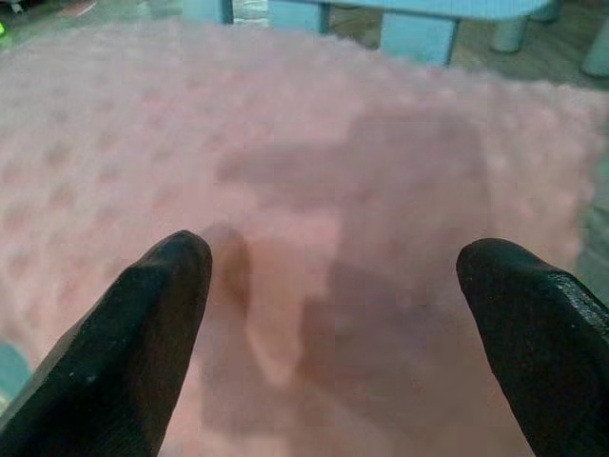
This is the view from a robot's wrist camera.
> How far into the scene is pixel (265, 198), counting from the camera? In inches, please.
5.1 in.
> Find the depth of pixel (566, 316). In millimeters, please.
65 mm.
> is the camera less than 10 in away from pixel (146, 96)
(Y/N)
Y.
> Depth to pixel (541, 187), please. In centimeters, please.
14.2 cm.
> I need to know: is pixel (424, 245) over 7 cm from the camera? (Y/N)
Y.
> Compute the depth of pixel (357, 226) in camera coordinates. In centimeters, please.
12.2 cm.
